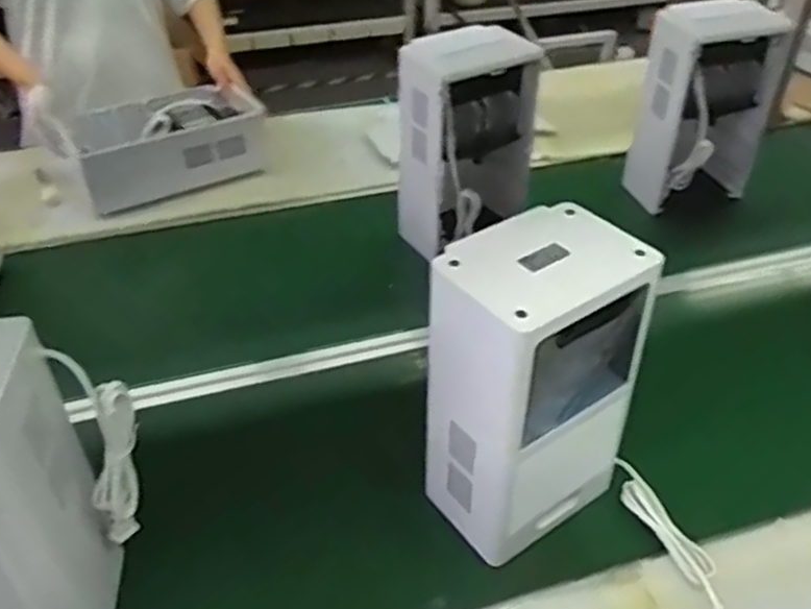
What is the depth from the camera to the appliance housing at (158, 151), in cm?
150.2
